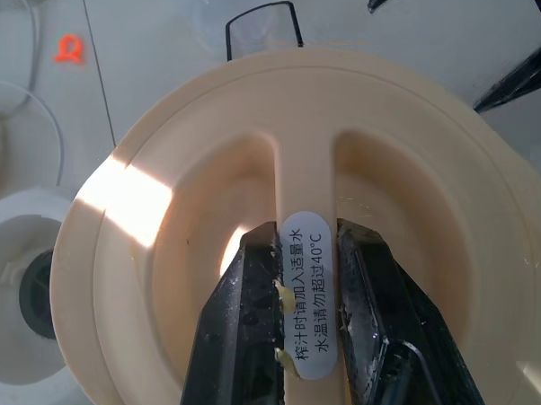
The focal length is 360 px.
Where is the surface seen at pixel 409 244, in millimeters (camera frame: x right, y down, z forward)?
(45, 14, 114)

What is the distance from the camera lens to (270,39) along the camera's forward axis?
313mm

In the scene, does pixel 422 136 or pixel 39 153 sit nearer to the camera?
pixel 422 136

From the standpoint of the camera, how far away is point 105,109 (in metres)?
0.338

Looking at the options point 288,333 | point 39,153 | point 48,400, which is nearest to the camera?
point 288,333

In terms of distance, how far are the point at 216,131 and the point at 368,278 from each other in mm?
62

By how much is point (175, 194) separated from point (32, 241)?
0.121 meters

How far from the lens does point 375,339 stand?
62 millimetres

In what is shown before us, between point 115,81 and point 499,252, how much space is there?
0.350 m

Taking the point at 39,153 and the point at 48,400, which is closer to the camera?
the point at 48,400

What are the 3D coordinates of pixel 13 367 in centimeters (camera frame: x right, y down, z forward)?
(-12.0, 7.7, 16.3)

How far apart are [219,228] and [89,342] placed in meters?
0.052

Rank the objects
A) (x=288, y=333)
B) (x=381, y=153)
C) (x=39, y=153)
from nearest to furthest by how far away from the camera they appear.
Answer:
1. (x=288, y=333)
2. (x=381, y=153)
3. (x=39, y=153)

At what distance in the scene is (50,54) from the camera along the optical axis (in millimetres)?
358

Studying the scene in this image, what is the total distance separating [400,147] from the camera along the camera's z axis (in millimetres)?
102

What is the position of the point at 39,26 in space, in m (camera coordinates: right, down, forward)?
(-0.240, -0.184, 0.365)

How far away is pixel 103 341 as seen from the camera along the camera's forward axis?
99 mm

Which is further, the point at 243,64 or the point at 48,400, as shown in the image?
the point at 48,400

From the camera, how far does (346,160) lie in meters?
0.114

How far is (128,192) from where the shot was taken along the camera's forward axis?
101mm

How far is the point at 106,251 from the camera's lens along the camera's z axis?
0.100 m

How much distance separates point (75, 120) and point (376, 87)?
1.072 ft

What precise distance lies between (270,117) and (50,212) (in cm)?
11.9
